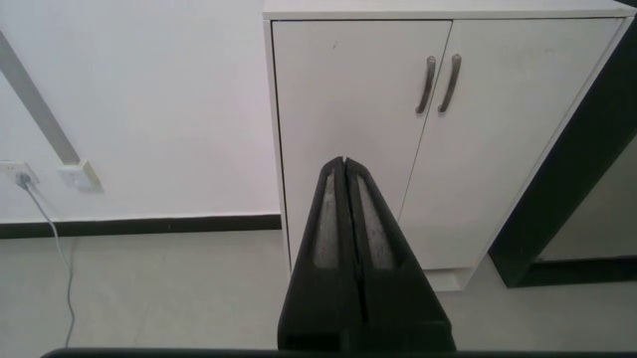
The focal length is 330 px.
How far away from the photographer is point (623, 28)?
19.31 inches

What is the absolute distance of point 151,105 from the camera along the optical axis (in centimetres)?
84.7

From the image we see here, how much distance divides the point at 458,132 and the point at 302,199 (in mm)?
333

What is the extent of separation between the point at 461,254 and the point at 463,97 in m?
0.514

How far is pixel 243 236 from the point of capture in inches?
46.77

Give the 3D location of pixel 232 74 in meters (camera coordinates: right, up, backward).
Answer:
(-0.209, 0.270, -0.804)

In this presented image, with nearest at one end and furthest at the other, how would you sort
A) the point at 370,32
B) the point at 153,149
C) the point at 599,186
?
the point at 370,32 → the point at 599,186 → the point at 153,149

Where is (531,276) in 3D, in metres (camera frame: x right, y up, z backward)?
(0.690, -0.301, -1.030)

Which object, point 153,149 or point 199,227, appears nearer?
point 153,149

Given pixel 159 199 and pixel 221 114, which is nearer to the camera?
pixel 221 114

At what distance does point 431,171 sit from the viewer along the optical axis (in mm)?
672

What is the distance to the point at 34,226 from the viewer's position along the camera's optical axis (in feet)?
3.702

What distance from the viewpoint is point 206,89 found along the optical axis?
825mm

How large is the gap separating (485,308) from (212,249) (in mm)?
926

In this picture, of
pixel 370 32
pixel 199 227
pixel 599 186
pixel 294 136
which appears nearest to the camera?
pixel 370 32

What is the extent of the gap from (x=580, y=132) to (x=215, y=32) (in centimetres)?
87.8

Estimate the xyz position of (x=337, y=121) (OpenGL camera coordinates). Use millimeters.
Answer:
(36, 106, -560)

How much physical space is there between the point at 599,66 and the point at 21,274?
162.6 cm

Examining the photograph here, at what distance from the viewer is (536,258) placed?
0.926 meters

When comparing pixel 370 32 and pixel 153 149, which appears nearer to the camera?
pixel 370 32

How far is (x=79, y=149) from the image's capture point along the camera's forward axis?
3.029 feet

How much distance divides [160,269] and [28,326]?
1.248 ft

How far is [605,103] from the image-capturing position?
69.0 cm
